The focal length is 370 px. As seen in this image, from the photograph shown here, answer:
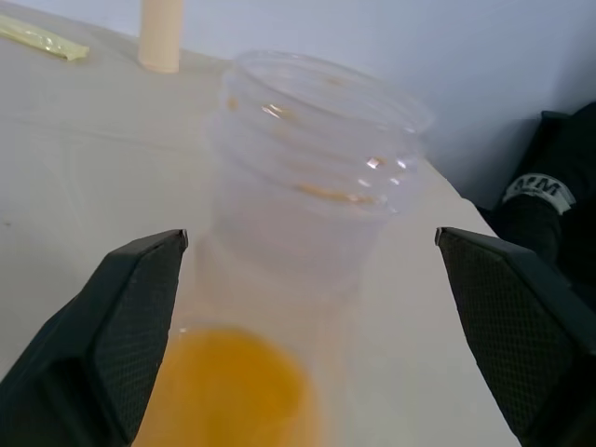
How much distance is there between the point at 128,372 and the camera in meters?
0.066

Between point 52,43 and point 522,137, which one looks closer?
point 52,43

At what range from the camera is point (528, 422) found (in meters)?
0.065

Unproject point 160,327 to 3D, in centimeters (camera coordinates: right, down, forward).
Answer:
(-3.0, 2.3, 8.2)

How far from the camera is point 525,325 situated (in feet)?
0.215

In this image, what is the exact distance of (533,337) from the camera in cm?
6.4

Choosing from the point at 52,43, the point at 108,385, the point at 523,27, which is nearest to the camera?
the point at 108,385

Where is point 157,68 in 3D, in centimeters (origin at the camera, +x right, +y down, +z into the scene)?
(-18.5, -21.2, 49.9)

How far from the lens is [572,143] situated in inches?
31.34

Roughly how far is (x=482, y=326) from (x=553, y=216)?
2.865 feet

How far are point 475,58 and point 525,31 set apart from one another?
0.114 m

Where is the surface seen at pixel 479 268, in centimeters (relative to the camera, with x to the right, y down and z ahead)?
(4.1, 1.0, 8.1)

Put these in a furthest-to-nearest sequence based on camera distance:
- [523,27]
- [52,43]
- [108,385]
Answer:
[523,27]
[52,43]
[108,385]

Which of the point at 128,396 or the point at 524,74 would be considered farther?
the point at 524,74

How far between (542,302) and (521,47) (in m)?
0.932

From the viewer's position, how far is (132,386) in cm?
6.8

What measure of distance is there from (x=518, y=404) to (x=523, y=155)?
3.219ft

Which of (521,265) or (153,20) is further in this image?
(153,20)

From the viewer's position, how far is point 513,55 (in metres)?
0.784

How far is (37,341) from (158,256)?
29 mm

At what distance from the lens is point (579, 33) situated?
77.0 cm

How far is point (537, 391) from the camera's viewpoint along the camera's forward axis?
0.207 feet

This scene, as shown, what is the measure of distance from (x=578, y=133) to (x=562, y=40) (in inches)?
7.94
